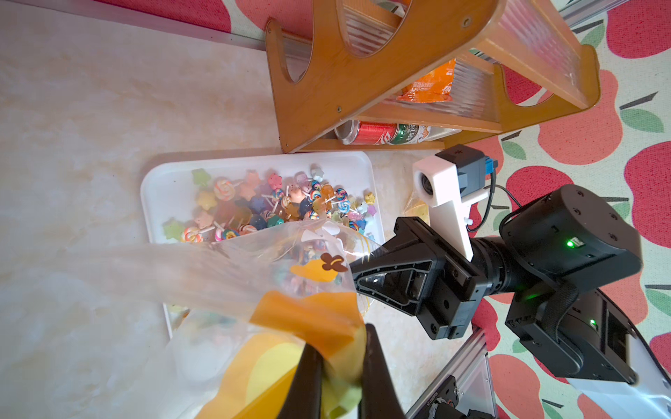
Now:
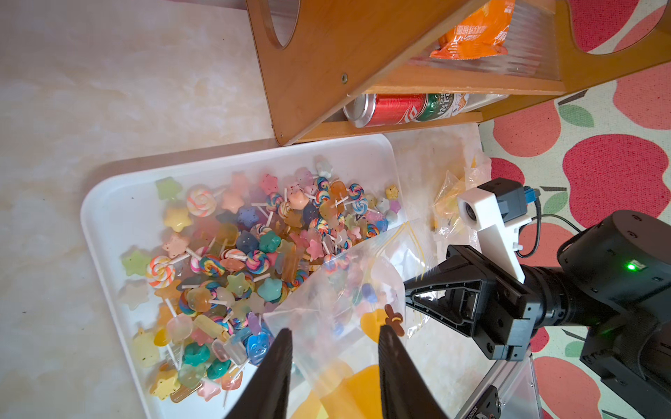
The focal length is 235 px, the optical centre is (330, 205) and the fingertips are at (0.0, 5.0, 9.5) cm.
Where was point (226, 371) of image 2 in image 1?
[234, 324]
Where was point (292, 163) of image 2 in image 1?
[293, 167]
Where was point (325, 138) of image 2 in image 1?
[319, 150]
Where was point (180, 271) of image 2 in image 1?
[206, 239]
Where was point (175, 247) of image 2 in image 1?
[205, 220]
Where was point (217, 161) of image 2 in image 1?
[238, 159]
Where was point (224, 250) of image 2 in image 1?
[240, 225]
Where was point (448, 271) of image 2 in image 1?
[397, 251]
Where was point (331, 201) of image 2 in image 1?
[322, 199]
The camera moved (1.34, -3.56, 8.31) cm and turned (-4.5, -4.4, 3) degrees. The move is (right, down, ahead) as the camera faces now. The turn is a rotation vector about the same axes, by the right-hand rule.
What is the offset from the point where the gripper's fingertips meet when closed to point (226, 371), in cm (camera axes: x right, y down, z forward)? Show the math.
Match in image 1: (234, 324)
Lens distortion: small
Without the rotation = (234, 324) rotated by (4.5, 4.4, -3) degrees = (263, 303)
Shift in y = 303 − 371 = -68 px
Pixels from centre = 303 − 205 = 98 px
Depth = (focal length × move down − pixels from centre × move ahead) / shift = (235 × (-3.56) − 98 × 8.31) / (-68) = (-836.6 − 814.38) / (-68) = -1650.98 / (-68) = 24.3 cm
Right of the camera ≈ -10.8 cm
Down from the camera ≈ 16.2 cm
Offset = (right, down, depth) − fingertips = (-10.8, 16.2, 24.3) − (0.0, 5.0, 9.5) = (-10.8, 11.2, 14.8) cm
Between the fingers? no
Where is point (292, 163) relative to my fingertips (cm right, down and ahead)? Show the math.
Match in image 1: (293, 167)
Lens distortion: small
Without the rotation = (293, 167) rotated by (4.5, 4.4, -3) degrees = (308, 150)
Shift in x = 308 − 292 = 16 px
Pixels from centre = 308 − 330 = -22 px
Depth = (focal length × move right − pixels from centre × move ahead) / shift = (235 × 1.34 − (-22) × 8.31) / 16 = (314.9 − (-182.82)) / 16 = 497.72 / 16 = 31.1 cm
Right of the camera ≈ -5.1 cm
Down from the camera ≈ -5.2 cm
Offset = (right, down, depth) − fingertips = (-5.1, -5.2, 31.1) − (0.0, 5.0, 9.5) = (-5.1, -10.2, 21.6) cm
Between the fingers? no
